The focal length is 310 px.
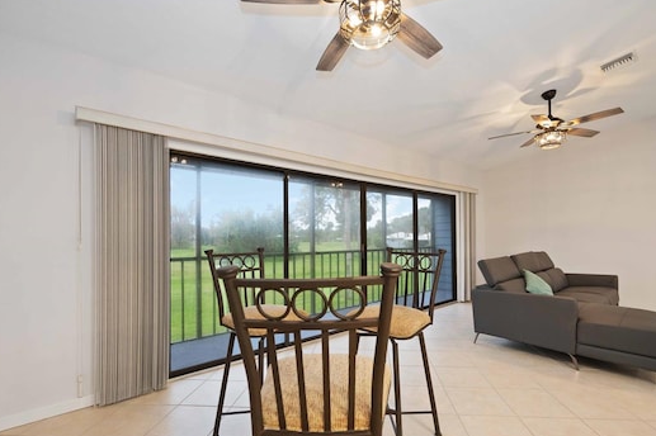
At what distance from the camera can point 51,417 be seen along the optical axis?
6.59 feet

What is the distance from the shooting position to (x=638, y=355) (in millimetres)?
2200

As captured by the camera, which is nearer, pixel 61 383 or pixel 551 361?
pixel 61 383

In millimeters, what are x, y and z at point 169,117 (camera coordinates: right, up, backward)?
(-1205, 761, -2533)

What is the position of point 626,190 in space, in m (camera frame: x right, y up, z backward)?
(4.57, 0.41, -4.51)

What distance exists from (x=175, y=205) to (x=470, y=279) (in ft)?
15.7

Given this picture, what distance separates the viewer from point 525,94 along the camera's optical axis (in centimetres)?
330

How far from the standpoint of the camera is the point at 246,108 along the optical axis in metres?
2.95

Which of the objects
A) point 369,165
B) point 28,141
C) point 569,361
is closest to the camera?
point 28,141

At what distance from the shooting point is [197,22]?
2074 mm

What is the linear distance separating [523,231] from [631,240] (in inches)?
57.8

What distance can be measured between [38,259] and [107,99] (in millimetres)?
1140

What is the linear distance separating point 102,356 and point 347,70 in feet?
9.24

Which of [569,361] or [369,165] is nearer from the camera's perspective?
[569,361]

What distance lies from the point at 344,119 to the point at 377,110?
1.21ft

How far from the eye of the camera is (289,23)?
212 cm

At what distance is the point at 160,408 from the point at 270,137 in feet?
7.77

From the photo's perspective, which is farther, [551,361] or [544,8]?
[551,361]

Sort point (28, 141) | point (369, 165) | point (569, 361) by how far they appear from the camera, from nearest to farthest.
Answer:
1. point (28, 141)
2. point (569, 361)
3. point (369, 165)

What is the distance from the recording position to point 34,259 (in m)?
2.04

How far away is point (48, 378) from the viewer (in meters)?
2.04

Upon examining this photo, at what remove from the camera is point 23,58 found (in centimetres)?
209

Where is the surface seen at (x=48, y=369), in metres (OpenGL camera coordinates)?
(-1.77, -0.98, -2.04)
